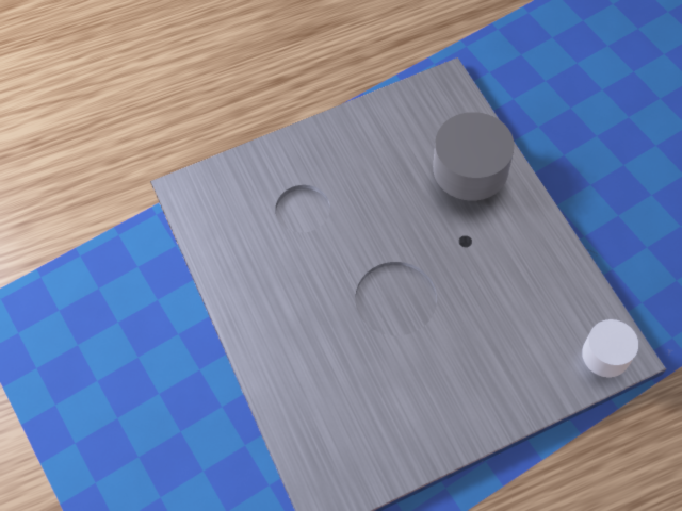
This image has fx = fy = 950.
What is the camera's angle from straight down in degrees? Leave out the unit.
27
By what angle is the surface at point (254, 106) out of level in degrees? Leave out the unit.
0
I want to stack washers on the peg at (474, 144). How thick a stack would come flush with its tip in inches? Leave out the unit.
1
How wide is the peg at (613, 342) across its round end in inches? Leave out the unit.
1
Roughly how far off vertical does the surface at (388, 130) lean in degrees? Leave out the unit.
90
